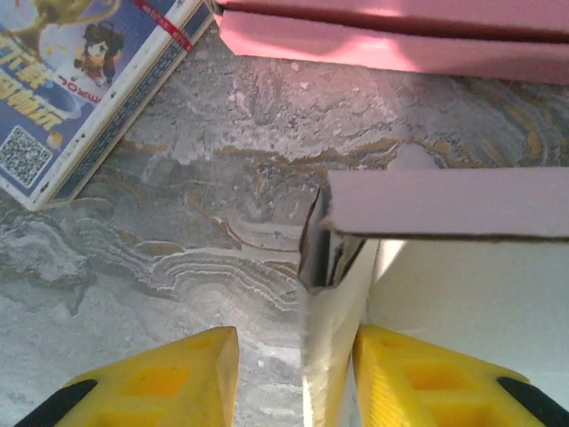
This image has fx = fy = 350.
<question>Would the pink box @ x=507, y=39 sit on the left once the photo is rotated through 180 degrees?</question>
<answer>Yes</answer>
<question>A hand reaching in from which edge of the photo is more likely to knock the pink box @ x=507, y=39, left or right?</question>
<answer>Right</answer>
